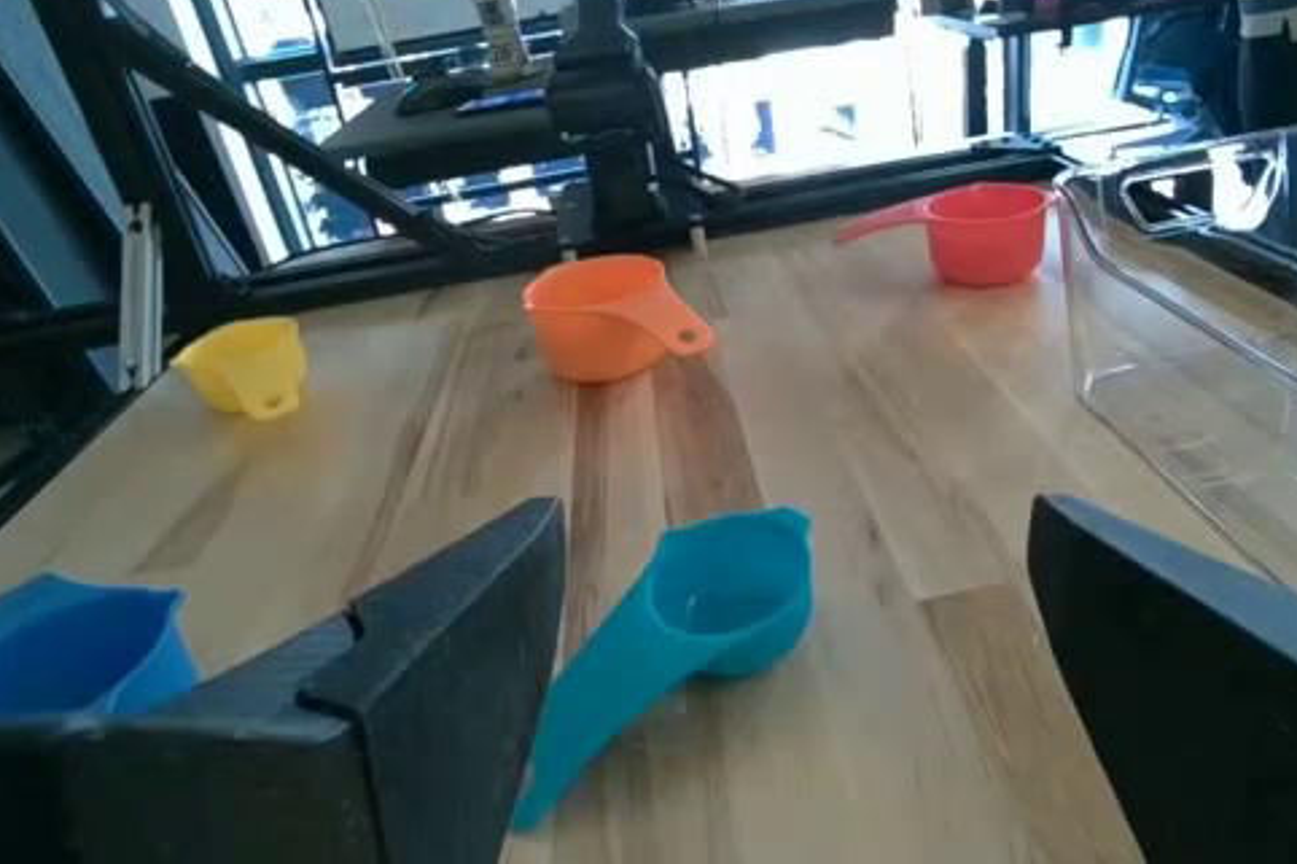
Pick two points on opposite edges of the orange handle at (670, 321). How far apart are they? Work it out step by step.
Actual size ≈ 5.5 cm
Endpoints: (626, 297), (711, 343)
Apparent size = √((711 - 626)² + (343 - 297)²) = 97 px
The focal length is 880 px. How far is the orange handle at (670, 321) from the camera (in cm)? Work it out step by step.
Distance from the camera = focal length × actual size / apparent size = 880 × 5.5 / 97 = 49.9 cm
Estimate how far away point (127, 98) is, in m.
0.634
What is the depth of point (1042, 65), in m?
3.300
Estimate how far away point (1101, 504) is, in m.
0.359
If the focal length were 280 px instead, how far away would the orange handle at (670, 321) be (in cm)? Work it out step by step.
Distance from the camera = focal length × actual size / apparent size = 280 × 5.5 / 97 = 15.9 cm
